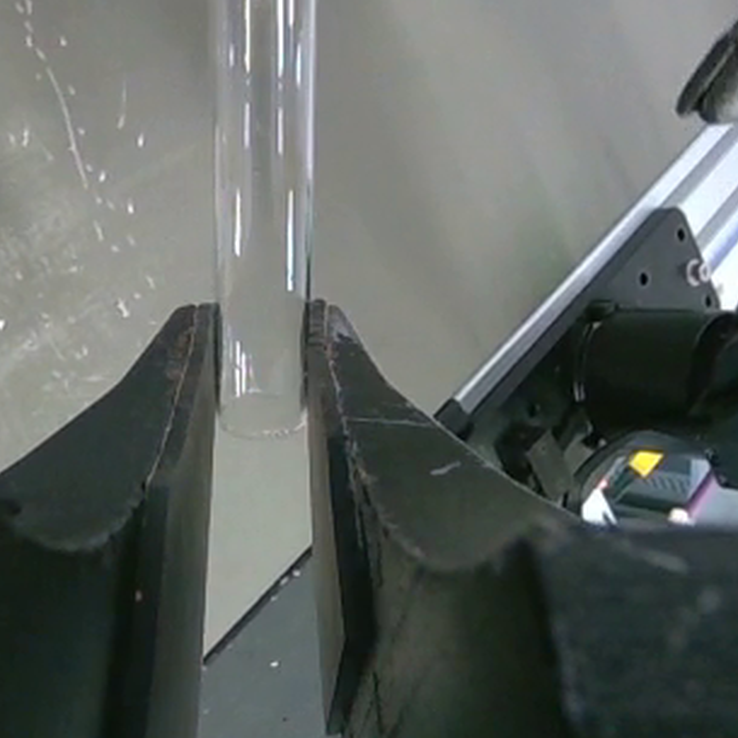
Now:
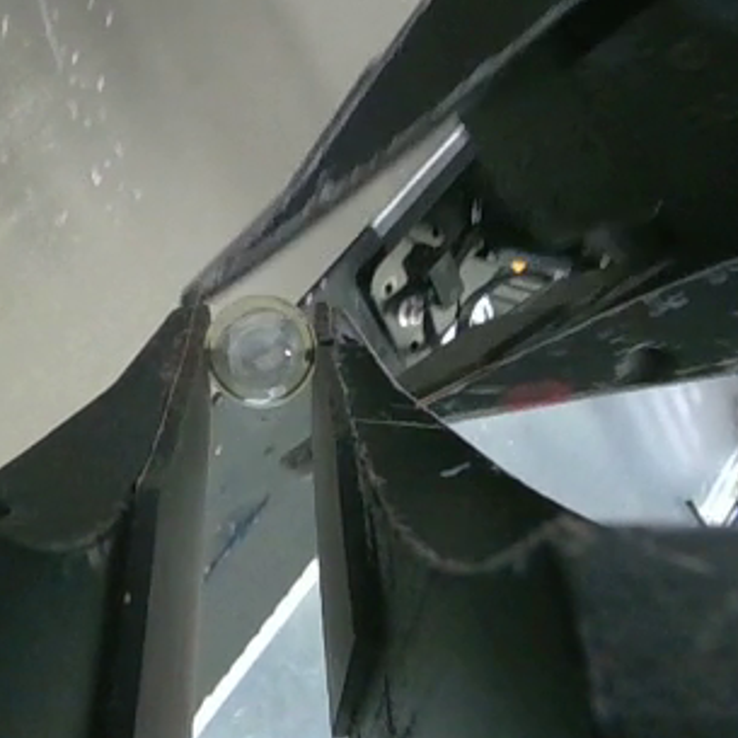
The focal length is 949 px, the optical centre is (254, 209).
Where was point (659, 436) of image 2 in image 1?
out of view
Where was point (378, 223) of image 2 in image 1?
[463, 397]
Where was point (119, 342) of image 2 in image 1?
hidden
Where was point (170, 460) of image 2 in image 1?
on the gripper
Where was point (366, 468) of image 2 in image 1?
on the gripper
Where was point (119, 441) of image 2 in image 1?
on the gripper
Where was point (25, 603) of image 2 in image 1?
on the gripper
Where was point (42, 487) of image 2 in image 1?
on the gripper
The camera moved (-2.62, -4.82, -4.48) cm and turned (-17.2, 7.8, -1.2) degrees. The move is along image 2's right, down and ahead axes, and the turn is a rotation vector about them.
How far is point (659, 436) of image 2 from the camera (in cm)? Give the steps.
Match in image 1: out of view, so can't triangulate
Depth by eye ≈ 71.9 cm
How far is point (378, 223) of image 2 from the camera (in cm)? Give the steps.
Match in image 1: (463, 397)
Lens distortion: small
With the camera's turn undone = (463, 397) rotated by (17.2, -7.8, 1.2) degrees = (327, 111)
Parallax in y = 111 − 223 = -112 px
Pixels from centre = 111 − 209 = -98 px
Depth = (focal length × move down − pixels from centre × move ahead) / parallax = (949 × (-4.82) − (-98) × (-4.48)) / (-112) = (-4574.18 − 439.04) / (-112) = -5013.22 / (-112) = 44.8 cm
